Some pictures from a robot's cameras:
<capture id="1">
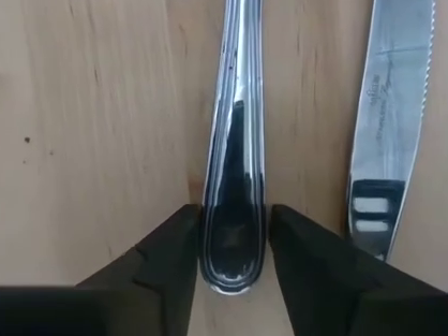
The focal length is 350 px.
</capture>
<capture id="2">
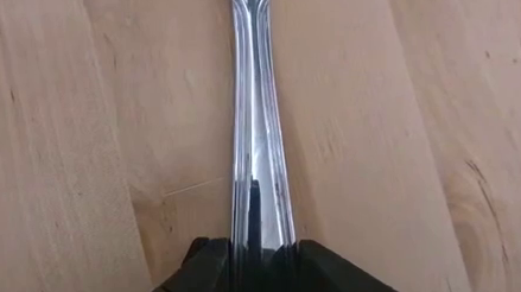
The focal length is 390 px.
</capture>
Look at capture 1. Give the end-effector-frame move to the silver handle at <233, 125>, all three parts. The move is 0.4 cm to the left, 3.3 cm up and 1.2 cm back.
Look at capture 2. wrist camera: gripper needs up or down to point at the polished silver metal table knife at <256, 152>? Up in the wrist-cam view.
